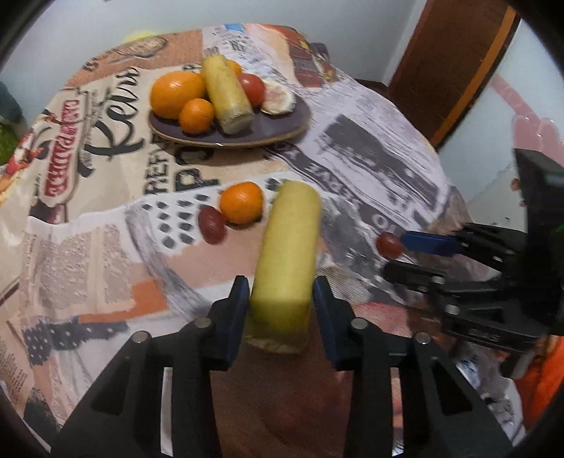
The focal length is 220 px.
**In this image, is the tablecloth @ (106, 246) over 6.9 centimeters away from the camera?**
Yes.

**how far away is the small orange @ (241, 207) from the camera in this shot**
About 14.7 centimeters.

**Find the distance between the dark plate @ (279, 130) and the camera.**
About 21.6 centimeters.

**Which of these two is further from the camera: the yellow cylinder @ (287, 261), the dark red grape @ (212, 224)?**
The dark red grape.

**Please tell me the depth of the spot at pixel (256, 240) as seen from the camera.**
About 15.6 centimeters.

